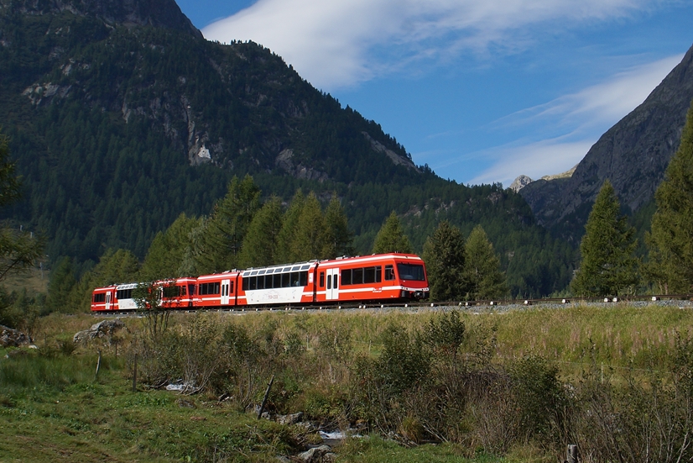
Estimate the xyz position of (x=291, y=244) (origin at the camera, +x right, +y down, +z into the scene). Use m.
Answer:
(-6.02, 1.47, 68.61)

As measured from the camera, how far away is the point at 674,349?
64.4 feet

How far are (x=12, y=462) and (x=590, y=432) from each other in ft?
39.7

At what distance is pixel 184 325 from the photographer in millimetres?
35132

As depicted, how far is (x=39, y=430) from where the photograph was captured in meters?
14.4

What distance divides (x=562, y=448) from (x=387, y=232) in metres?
54.8

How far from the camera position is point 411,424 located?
19.2 m

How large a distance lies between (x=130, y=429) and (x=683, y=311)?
19091 mm

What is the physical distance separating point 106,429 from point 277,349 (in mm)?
12207

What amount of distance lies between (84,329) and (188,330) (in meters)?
19.4

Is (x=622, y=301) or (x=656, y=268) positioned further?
(x=656, y=268)

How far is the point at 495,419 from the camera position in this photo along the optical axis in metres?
17.9

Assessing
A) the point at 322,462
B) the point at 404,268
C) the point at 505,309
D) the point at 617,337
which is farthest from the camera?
the point at 404,268

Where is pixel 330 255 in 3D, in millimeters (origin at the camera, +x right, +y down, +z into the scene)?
(-1685, 2490, 66848)

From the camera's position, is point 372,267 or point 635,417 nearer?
point 635,417

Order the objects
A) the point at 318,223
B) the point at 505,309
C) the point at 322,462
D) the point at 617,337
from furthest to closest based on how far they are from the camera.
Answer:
the point at 318,223
the point at 505,309
the point at 617,337
the point at 322,462

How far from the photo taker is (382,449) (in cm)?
1775

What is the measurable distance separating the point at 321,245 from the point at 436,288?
13313mm

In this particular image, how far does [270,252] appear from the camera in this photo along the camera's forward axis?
72.1 meters

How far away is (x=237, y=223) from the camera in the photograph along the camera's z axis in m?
75.3

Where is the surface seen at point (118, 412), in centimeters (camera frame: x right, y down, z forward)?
(-669, 529, 1841)

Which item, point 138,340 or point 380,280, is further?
point 380,280

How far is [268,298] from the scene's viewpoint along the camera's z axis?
46.9 metres
